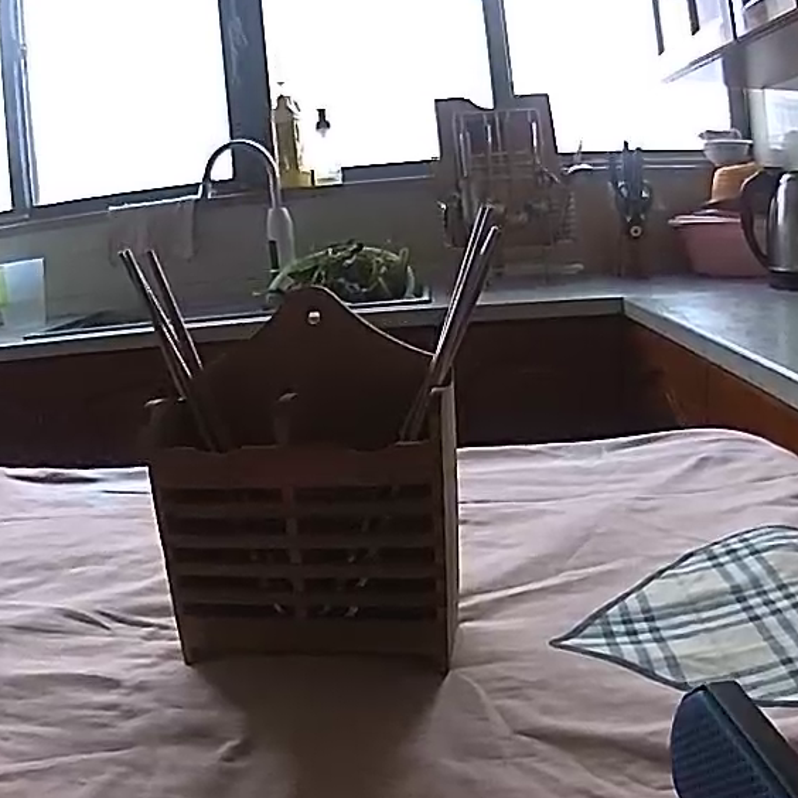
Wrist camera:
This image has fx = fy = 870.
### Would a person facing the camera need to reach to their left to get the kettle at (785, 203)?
yes

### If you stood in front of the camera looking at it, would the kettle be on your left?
yes

